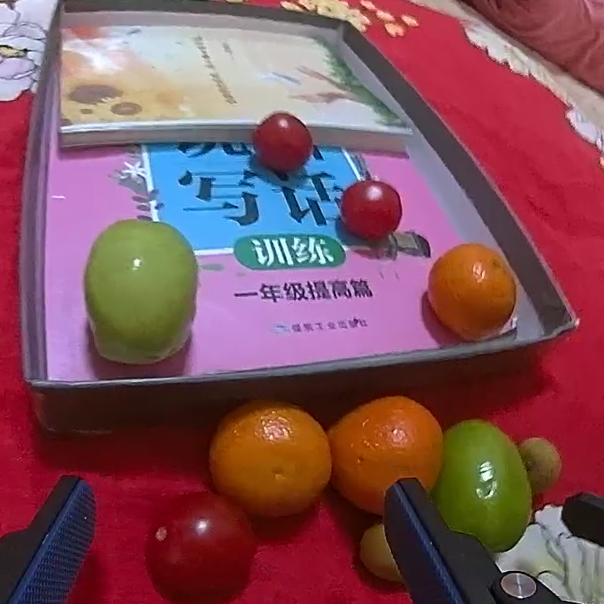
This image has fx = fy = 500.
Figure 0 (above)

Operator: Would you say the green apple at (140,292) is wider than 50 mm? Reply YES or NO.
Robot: NO
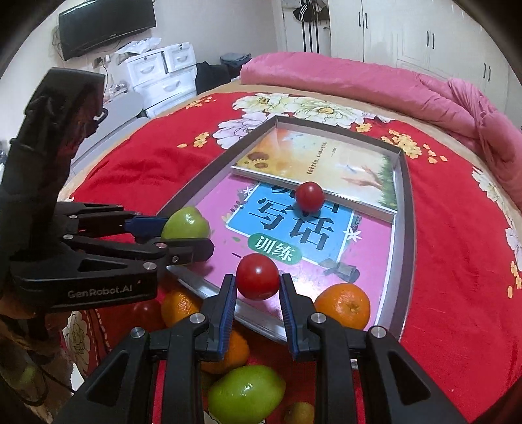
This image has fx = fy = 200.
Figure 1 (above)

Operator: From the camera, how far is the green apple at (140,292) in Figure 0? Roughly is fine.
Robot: 146 mm
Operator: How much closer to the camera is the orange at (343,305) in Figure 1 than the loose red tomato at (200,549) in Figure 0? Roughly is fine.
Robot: 24 mm
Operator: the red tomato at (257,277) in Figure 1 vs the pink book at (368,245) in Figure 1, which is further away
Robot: the pink book
